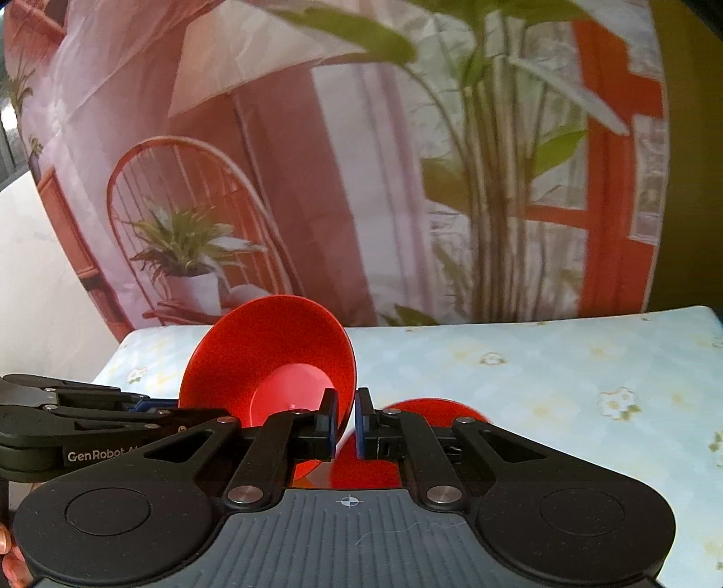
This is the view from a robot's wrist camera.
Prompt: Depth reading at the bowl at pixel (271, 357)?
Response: about 20.1 cm

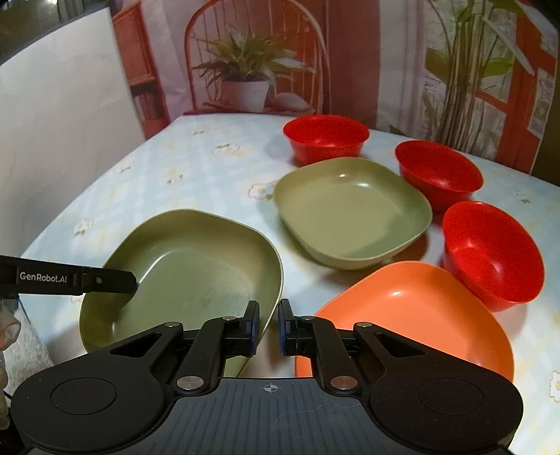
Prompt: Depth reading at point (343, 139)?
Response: about 35.7 cm

